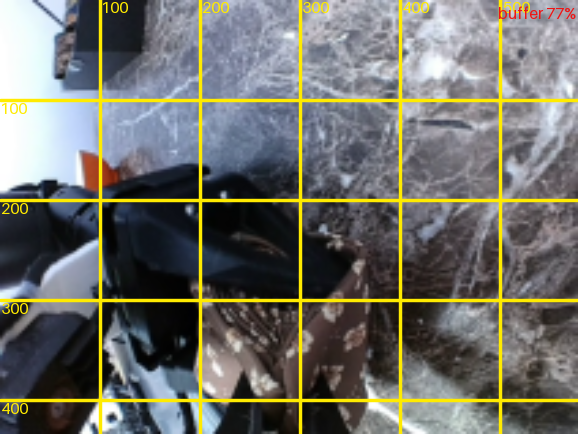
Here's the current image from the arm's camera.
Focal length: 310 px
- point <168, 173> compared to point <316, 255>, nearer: point <316, 255>
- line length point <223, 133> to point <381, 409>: 16 cm
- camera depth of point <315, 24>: 11 cm
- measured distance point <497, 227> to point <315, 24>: 10 cm
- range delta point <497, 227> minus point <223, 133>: -10 cm
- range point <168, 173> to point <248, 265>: 7 cm
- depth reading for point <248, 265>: 10 cm
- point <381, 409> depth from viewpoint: 11 cm
